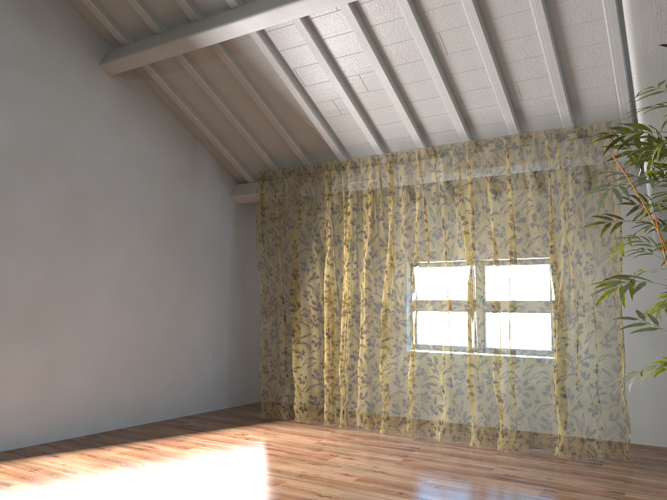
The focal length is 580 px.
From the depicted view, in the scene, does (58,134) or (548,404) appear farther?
(548,404)

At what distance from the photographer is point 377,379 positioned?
47.0ft

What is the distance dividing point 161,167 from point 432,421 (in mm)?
9375

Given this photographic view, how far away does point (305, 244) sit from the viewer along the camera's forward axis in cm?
1634

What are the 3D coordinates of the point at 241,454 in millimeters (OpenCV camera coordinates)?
(-692, 1538, 4395)

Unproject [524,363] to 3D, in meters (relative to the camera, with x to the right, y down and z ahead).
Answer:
(3.88, 2.31, 11.85)

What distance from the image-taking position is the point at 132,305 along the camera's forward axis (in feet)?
17.8

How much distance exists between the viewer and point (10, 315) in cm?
446

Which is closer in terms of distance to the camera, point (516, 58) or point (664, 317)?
point (516, 58)

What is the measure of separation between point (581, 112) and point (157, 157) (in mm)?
3891

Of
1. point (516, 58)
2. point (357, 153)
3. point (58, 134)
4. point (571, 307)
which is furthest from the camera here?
point (571, 307)

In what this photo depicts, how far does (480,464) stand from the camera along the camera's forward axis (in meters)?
4.19

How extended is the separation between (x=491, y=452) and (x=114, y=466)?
2.80m

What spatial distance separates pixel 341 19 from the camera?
4480 mm

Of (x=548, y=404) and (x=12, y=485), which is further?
(x=548, y=404)

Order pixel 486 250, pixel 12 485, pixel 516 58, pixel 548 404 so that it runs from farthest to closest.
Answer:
pixel 486 250, pixel 548 404, pixel 516 58, pixel 12 485

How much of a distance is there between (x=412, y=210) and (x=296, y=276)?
13349 millimetres

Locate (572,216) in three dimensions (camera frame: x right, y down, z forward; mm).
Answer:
(4603, -648, 11274)

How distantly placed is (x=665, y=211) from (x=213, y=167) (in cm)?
440

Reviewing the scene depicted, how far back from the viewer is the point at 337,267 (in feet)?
51.4

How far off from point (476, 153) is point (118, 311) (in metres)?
9.66

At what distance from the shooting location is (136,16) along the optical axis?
4.98m

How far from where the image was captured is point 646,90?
3.66 metres
